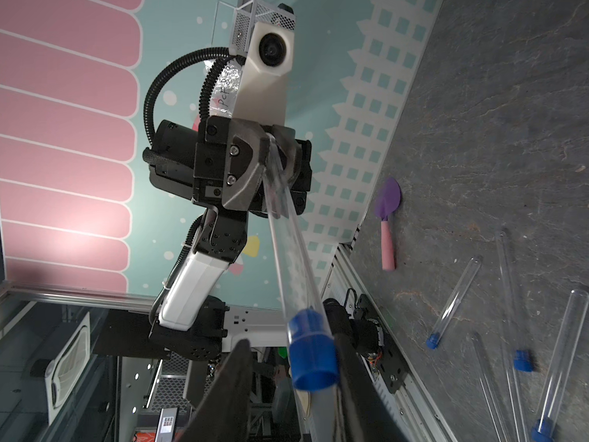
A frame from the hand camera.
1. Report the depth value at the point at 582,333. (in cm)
28.2cm.
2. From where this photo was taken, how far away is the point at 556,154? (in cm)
32.4cm.
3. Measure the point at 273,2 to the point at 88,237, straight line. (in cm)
73.9cm.
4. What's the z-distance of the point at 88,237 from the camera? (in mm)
716mm.
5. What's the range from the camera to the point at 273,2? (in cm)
57.2cm.
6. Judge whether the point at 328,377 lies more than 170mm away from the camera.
Nope.
